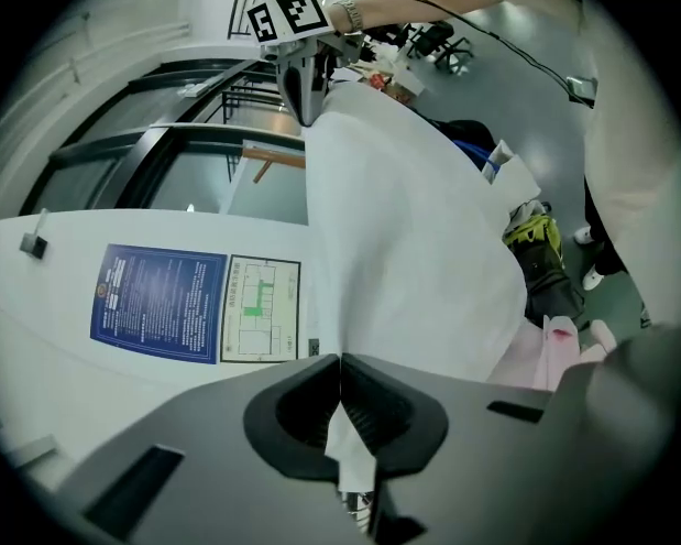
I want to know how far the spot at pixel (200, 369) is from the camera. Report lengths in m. 0.318 meters
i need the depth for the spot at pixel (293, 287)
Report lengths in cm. 48.2 centimeters
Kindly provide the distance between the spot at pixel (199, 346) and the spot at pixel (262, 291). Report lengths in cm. 22.8 centimeters
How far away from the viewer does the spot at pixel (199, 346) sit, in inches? 13.1 inches
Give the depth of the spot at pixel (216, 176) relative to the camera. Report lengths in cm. 92.5 centimeters
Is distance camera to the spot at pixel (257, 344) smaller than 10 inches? no
